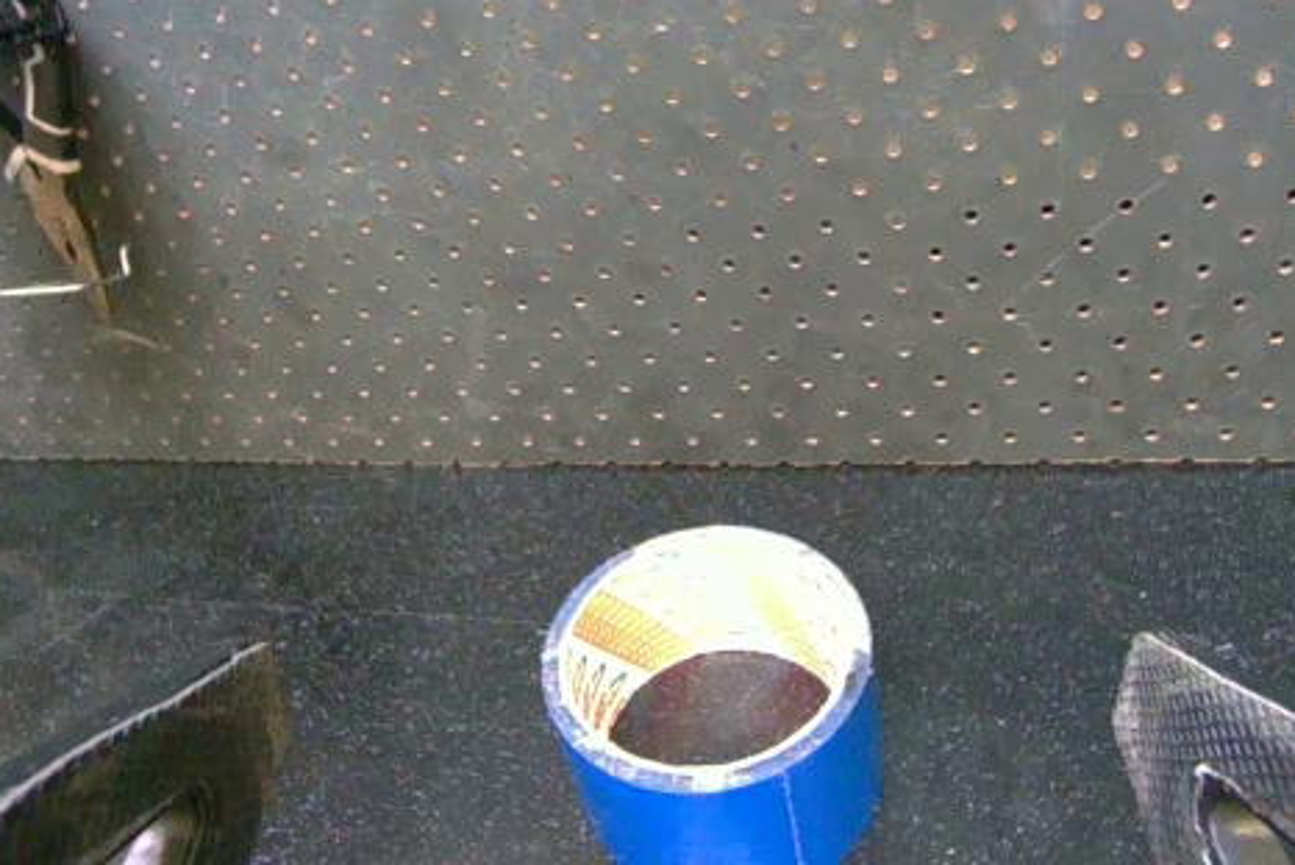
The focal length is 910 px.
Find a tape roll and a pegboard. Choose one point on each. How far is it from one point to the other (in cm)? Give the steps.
Tape roll: at (710, 641), depth ≈ 30.1 cm
Pegboard: at (1004, 165), depth ≈ 31.0 cm
Offset in the image plane ≈ 18.9 cm
Depth offset = 31.0 − 30.1 = 0.9 cm
Total distance = √(offset in the image plane² + depth offset²) = √(18.9² + 0.9²) = 18.9 cm
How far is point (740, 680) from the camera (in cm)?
29.3
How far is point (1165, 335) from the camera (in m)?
0.324
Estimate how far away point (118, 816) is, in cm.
7.0
